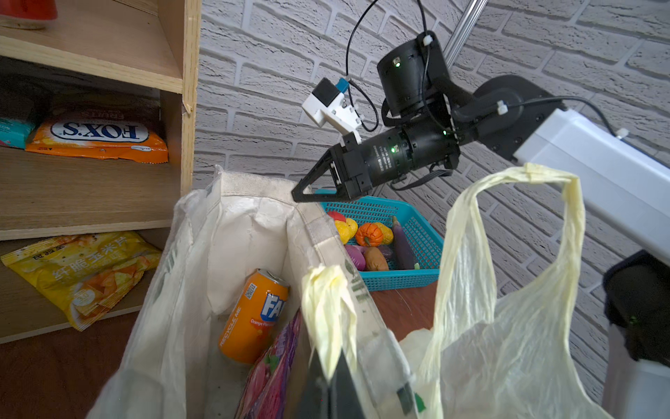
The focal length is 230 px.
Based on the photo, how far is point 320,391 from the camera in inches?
2.65

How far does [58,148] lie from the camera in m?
0.290

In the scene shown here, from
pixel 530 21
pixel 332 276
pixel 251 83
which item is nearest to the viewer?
pixel 332 276

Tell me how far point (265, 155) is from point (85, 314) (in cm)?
44.6

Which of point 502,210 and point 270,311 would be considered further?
point 502,210

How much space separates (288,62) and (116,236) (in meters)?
0.445

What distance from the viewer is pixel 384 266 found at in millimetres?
546

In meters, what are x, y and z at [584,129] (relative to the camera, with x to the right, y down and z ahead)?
(0.226, -0.074, 0.208)

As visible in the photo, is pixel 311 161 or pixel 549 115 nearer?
pixel 549 115

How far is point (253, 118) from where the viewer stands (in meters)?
0.549

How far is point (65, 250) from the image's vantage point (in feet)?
1.106

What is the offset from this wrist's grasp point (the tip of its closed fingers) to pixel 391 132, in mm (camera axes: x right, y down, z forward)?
(75, -146, 186)

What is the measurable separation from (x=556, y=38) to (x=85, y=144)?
0.929 m

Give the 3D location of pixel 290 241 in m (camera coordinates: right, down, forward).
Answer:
(-0.052, 0.029, 0.314)

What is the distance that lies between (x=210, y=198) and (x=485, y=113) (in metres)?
0.289

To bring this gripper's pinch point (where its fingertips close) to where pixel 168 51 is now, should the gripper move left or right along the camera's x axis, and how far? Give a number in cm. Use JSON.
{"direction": "left", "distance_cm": 16.5}

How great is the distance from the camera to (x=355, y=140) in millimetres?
267

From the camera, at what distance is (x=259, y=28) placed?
445 millimetres

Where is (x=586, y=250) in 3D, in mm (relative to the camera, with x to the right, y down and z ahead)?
(590, 68, 537)

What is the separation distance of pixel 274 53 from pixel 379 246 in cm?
48.6

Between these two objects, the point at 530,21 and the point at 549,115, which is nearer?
the point at 549,115

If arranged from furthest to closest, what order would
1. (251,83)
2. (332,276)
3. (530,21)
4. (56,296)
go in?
(530,21) > (251,83) > (56,296) > (332,276)

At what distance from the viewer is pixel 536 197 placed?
59.7 cm

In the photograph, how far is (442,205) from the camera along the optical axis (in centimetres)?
78.6

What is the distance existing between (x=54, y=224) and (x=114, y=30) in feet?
0.606

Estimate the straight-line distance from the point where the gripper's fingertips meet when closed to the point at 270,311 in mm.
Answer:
216

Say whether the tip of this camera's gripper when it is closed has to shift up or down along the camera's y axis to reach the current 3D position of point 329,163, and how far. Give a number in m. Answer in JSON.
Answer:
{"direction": "up", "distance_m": 0.115}
